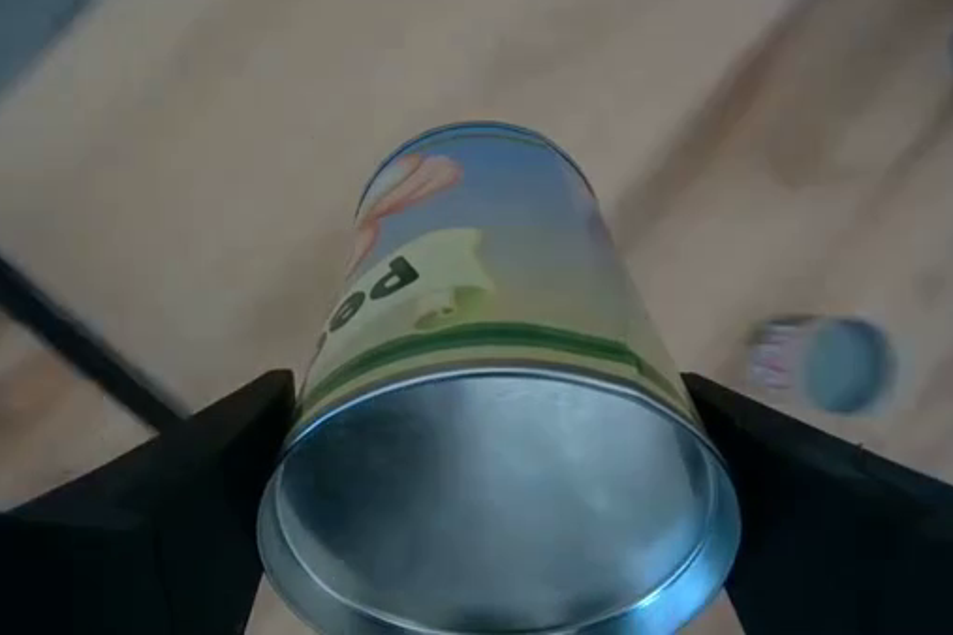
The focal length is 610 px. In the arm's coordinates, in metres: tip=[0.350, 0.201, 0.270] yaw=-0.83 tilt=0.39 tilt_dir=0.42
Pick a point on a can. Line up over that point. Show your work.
Can: pixel (491, 431)
Going straight down, the gripper lands at: (494, 409)
Error right in the picture ≈ -0.004 m
Error up in the picture ≈ 0.000 m
Picture right, in the arm's axes = (cos(yaw), sin(yaw)) = (cos(-0.83), sin(-0.83)) = (0.675, -0.738)
Picture up, in the arm's axes = (-sin(yaw), cos(yaw)) = (0.738, 0.675)
Move = error right × picture right + error up × picture up = -0.004 × (0.675, -0.738) + 0.000 × (0.738, 0.675) = (-0.003, 0.003) m
Goal = tip + move = (0.350, 0.201) + (-0.003, 0.003) = (0.347, 0.204) m
Length of the move = √((-0.003)² + 0.003²) = 0.004 m
Lined up to begin with (within 0.02 m)? 0.004 < 0.02, so yes
